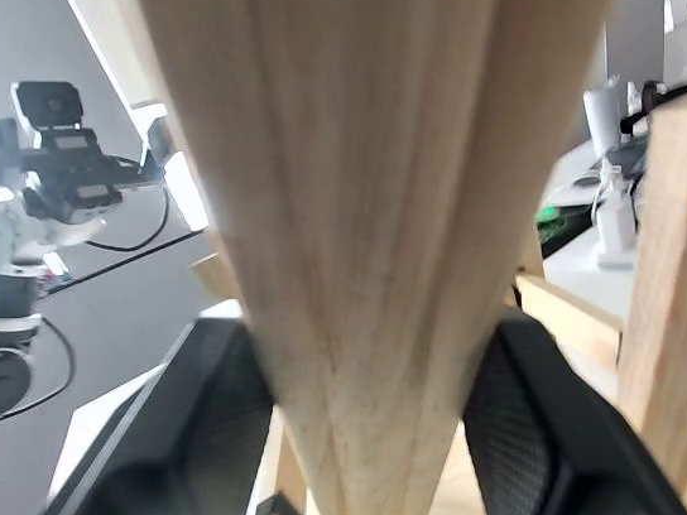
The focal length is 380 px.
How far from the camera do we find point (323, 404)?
75 millimetres

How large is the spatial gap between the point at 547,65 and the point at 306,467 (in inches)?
3.76

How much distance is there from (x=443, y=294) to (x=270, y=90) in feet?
0.116

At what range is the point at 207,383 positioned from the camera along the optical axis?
0.058 meters

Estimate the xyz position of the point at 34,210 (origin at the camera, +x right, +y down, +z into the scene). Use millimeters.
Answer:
(-263, -39, 341)

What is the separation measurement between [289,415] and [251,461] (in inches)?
0.49

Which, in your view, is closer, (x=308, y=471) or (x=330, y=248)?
(x=330, y=248)

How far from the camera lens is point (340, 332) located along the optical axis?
6.1cm

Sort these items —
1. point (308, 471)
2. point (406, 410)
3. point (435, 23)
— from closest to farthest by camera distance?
point (435, 23) < point (406, 410) < point (308, 471)

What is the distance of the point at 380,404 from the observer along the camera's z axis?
0.073 m

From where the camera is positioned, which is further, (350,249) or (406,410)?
(406,410)

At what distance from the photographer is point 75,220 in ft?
1.136

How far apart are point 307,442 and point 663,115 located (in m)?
0.117

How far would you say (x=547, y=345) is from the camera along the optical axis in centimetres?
6.2

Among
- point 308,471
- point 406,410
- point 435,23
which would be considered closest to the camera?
point 435,23

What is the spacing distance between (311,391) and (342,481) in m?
0.044

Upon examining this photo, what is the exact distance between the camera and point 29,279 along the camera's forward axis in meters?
0.375

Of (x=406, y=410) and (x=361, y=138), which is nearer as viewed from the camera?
(x=361, y=138)

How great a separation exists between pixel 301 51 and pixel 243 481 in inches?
2.63

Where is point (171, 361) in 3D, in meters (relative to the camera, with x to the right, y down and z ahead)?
(-0.028, 0.017, 0.062)

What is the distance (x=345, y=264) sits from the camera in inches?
2.16

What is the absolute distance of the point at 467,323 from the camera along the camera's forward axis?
6.0 cm

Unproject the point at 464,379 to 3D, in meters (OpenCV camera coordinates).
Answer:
(0.022, 0.023, 0.069)
